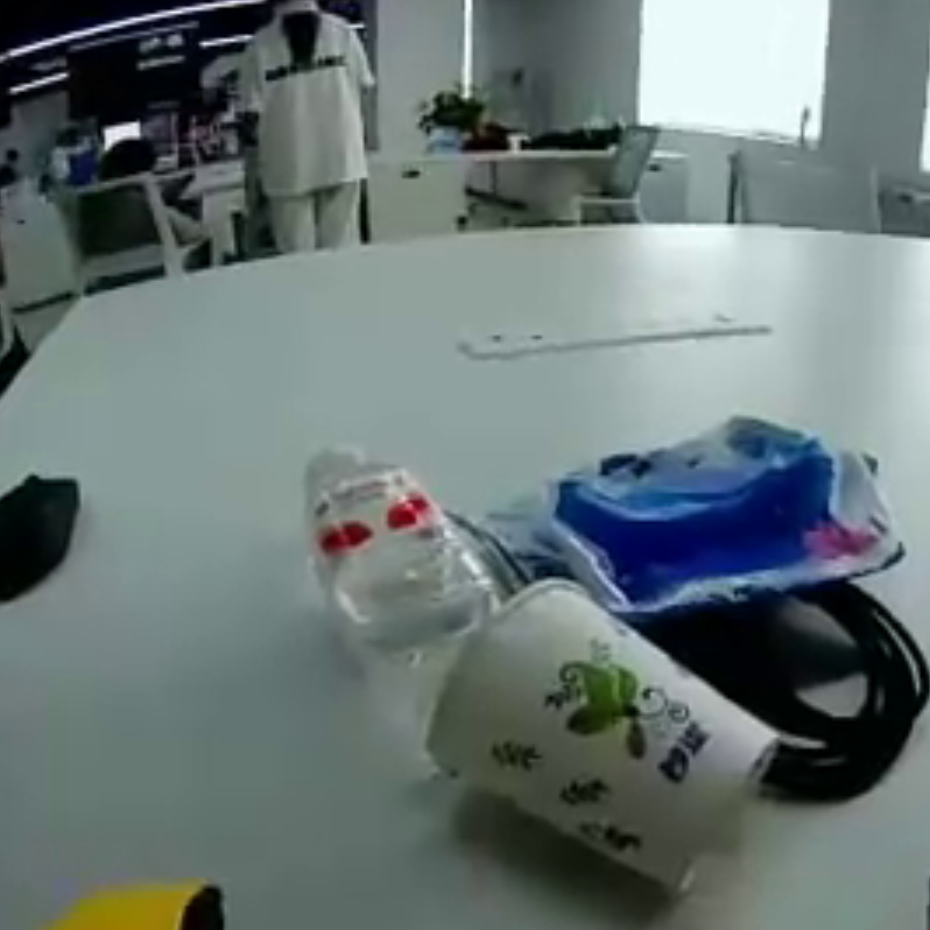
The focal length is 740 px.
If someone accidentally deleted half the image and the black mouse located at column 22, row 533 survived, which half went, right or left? right
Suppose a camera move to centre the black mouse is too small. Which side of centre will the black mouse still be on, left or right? left
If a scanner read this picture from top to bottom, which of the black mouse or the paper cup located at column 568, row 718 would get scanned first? the black mouse
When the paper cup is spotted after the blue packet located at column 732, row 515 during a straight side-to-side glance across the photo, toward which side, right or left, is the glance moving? left
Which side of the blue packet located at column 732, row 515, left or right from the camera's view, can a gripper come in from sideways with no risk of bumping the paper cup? right
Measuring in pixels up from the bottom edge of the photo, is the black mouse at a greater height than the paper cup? yes
